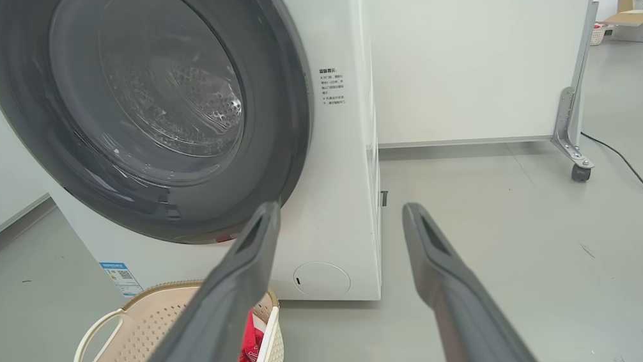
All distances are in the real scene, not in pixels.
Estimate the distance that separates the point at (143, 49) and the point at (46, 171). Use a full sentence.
Measured in 3D, the distance from the point at (143, 49) to the point at (46, 171) is 10.5 in.

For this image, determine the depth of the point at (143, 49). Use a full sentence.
The point at (143, 49) lies at roughly 17.8 in from the camera.

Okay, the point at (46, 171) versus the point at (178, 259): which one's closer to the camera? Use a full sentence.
Measured from the camera, the closer of the point at (46, 171) and the point at (178, 259) is the point at (46, 171).

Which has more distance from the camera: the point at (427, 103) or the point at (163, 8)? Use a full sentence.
Between the point at (163, 8) and the point at (427, 103), the one lying at greater depth is the point at (427, 103).

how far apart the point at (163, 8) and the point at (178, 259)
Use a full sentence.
The segment joining the point at (163, 8) and the point at (178, 259) has a length of 16.9 in.

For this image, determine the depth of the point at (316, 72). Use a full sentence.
The range from the camera to the point at (316, 72) is 15.8 in.

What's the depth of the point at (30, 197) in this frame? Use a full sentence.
The distance from the camera to the point at (30, 197) is 42.0 in.

